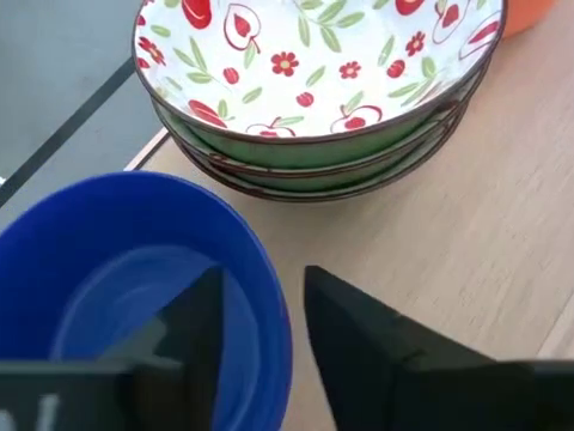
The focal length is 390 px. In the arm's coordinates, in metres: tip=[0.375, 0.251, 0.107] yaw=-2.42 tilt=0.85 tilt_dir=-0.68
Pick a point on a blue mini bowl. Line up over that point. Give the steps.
Blue mini bowl: pixel (121, 299)
Spot straight below the gripper: (286, 336)
Error right in the picture ≈ -0.074 m
Error up in the picture ≈ 0.017 m
Picture right, in the arm's axes = (cos(yaw), sin(yaw)) = (cos(-2.42), sin(-2.42)) = (-0.751, -0.661)
Picture up, in the arm's axes = (-sin(yaw), cos(yaw)) = (0.661, -0.751)
Move = error right × picture right + error up × picture up = -0.074 × (-0.751, -0.661) + 0.017 × (0.661, -0.751) = (0.067, 0.036) m
Target = tip + move = (0.375, 0.251) + (0.067, 0.036) = (0.442, 0.287) m
Length of the move = √(0.067² + 0.036²) = 0.076 m
Lined up already (within 0.02 m)? 0.076 ≥ 0.02, so no
